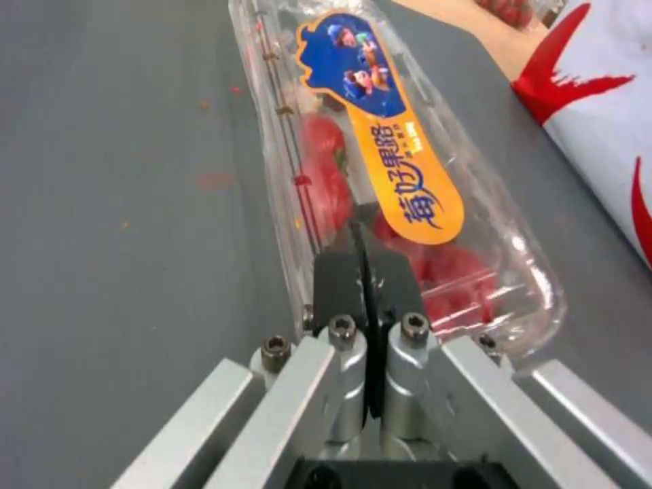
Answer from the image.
camera depth of the point at column 486, row 412: 6.8 centimetres
camera depth of the point at column 432, row 371: 8.4 centimetres
camera depth of the point at column 447, row 421: 8.0 centimetres
camera depth of the point at column 68, row 128: 14.4 centimetres
camera depth of the point at column 340, row 383: 8.6 centimetres
camera depth of the point at column 98, row 403: 9.8 centimetres
viewer distance to the point at column 69, row 150: 13.9 centimetres
